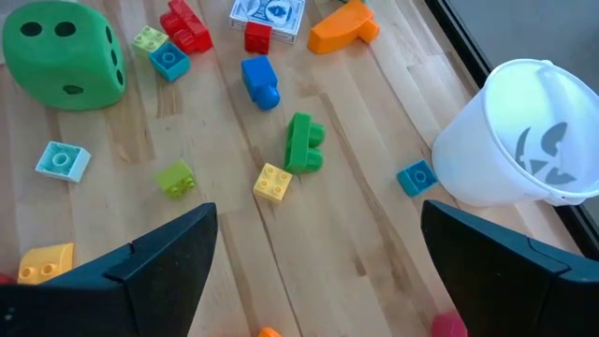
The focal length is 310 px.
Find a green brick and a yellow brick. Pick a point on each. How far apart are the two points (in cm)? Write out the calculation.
Green brick: at (304, 158), depth ≈ 32.7 cm
Yellow brick: at (273, 181), depth ≈ 32.4 cm
Offset in the image plane ≈ 4.0 cm
Depth offset = 32.7 - 32.4 = 0.3 cm
Total distance = √(offset in the image plane² + depth offset²) = √(4.0² + 0.3²) = 4.0 cm
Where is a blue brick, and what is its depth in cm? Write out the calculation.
Location: (416, 178)
Edges: (403, 187), (431, 169)
Span in the image = √((431 - 403)² + (187 - 169)²) = 33 px
Actual span ≈ 3.7 cm
Depth = focal length × actual span / span in the image = 310 × 3.7 / 33 = 34.8 cm
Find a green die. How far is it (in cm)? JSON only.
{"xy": [63, 52], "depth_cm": 27.6}
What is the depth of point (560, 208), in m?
0.386
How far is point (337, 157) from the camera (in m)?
0.369
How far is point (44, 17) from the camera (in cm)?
28.3
